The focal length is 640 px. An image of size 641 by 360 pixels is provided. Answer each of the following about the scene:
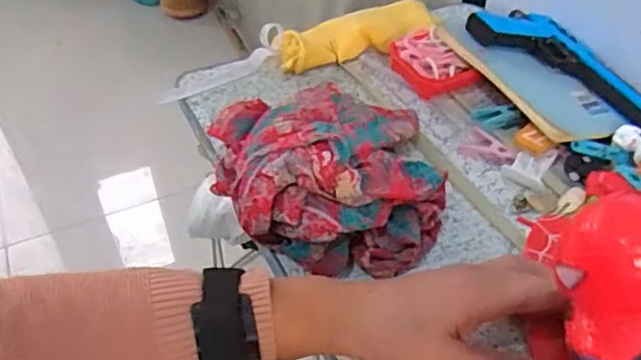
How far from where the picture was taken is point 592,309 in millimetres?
293

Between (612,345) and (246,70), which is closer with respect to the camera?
(612,345)

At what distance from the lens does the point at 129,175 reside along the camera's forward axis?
2617mm

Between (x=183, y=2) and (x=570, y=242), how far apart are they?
5.870ft

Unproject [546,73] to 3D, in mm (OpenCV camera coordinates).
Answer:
(234, -110, 656)

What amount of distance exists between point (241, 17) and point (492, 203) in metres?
1.22

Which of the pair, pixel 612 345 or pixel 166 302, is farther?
pixel 166 302

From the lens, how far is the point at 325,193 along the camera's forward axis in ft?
1.56

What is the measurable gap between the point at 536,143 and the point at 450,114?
0.316 feet

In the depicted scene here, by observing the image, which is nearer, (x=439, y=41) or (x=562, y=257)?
(x=562, y=257)

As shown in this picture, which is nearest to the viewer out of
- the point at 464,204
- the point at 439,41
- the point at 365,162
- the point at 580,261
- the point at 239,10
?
the point at 580,261

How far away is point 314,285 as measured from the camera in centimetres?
39.3

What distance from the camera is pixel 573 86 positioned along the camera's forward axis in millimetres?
642

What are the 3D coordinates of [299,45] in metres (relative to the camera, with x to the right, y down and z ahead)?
(-0.022, -0.142, 0.678)

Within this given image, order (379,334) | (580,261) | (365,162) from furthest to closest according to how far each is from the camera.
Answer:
1. (365,162)
2. (379,334)
3. (580,261)

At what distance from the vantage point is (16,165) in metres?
2.58

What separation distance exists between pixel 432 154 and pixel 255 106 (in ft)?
0.59

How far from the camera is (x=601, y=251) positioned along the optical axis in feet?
0.93

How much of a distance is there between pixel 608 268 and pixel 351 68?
17.56 inches

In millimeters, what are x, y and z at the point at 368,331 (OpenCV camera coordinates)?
(28, 89, 374)

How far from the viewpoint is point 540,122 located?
0.59 meters

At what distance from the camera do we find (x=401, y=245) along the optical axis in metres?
0.50

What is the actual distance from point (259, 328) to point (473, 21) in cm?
43.6
